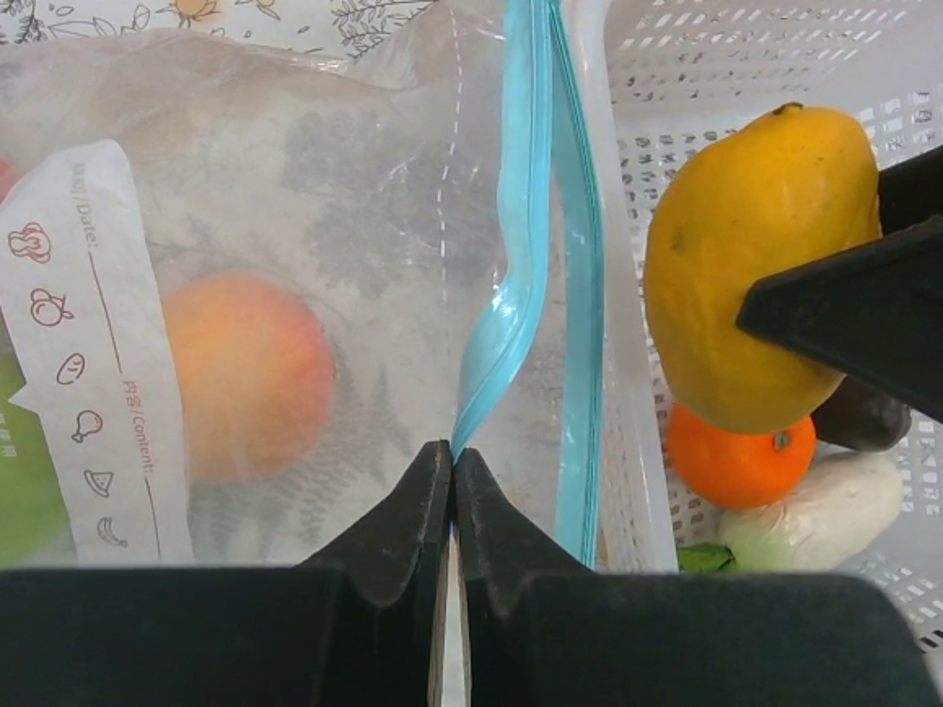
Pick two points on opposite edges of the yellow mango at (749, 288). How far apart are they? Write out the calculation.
Real size ≈ 8.6 cm
Edge pixels: (714, 424), (798, 104)
Size in pixels = √((798 - 714)² + (424 - 104)²) = 331 px
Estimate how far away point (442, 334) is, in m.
0.321
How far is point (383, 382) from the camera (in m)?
0.312
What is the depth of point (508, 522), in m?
0.097
